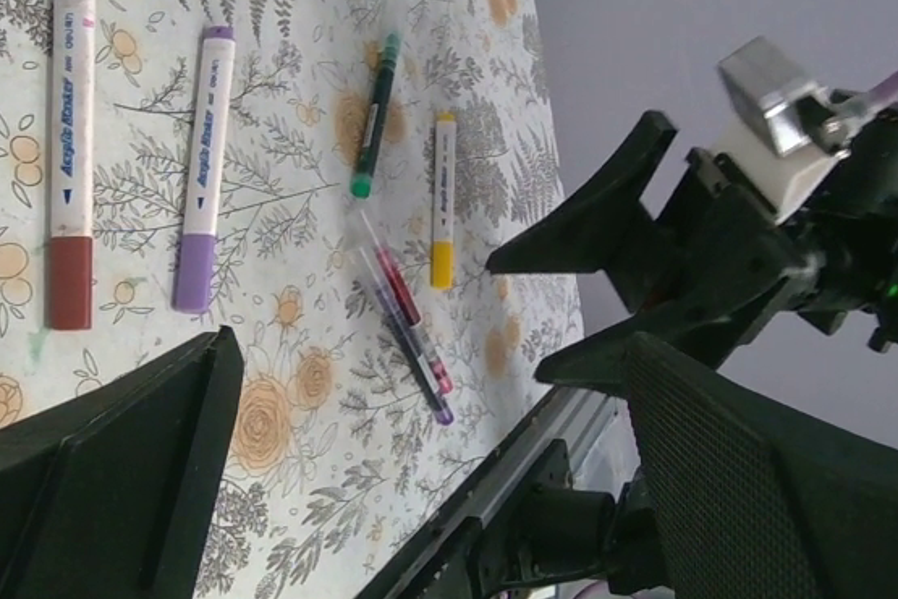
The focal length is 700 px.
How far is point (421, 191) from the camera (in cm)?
45.6
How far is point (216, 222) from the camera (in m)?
0.294
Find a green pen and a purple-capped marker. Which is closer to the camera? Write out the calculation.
Green pen: pixel (364, 170), depth ≈ 38.7 cm
Purple-capped marker: pixel (217, 46), depth ≈ 29.2 cm
Compare the depths: 29.2 < 38.7
Closer to the camera: purple-capped marker
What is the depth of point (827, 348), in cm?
72.4
